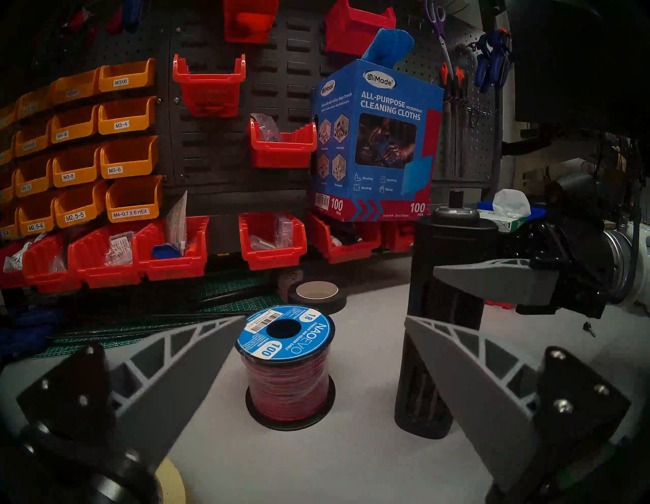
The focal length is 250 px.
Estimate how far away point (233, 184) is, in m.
0.511
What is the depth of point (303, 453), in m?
0.197
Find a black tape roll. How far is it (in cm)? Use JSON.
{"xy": [323, 296], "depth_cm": 43.9}
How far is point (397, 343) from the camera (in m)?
0.349
